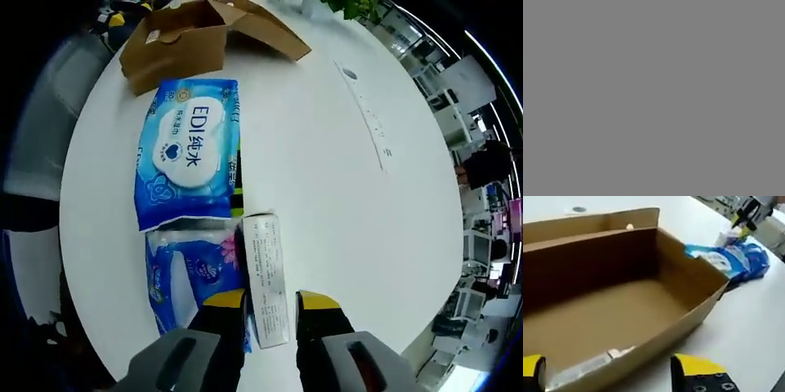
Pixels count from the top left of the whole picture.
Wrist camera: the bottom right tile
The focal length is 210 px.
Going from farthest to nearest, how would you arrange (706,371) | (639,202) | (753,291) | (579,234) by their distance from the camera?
1. (639,202)
2. (753,291)
3. (579,234)
4. (706,371)

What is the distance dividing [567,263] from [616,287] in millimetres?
101

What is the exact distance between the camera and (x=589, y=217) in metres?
0.39

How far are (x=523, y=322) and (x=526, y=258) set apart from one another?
85mm

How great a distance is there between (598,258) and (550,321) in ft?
0.36

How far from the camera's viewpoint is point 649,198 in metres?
0.76

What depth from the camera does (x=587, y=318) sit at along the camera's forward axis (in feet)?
0.86

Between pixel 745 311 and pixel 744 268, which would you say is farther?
pixel 744 268

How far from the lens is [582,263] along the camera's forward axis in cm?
26.2

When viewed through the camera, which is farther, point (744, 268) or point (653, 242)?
point (744, 268)

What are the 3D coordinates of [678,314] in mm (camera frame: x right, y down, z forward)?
(40, 33, 325)

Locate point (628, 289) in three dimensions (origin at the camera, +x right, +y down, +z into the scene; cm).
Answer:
(-4.1, -0.7, 33.0)

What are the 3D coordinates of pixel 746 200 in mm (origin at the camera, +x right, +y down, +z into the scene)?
(266, -239, 478)

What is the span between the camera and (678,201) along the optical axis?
861 millimetres

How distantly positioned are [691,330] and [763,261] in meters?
0.35

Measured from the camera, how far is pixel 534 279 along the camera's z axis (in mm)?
218

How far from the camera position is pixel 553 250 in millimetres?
215

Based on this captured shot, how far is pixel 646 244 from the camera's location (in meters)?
0.34

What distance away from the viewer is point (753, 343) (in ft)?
1.09

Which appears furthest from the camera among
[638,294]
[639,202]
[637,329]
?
[639,202]

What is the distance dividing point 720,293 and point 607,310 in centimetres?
15.8

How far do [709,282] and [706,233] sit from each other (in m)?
0.40

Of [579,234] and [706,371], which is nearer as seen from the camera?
[706,371]
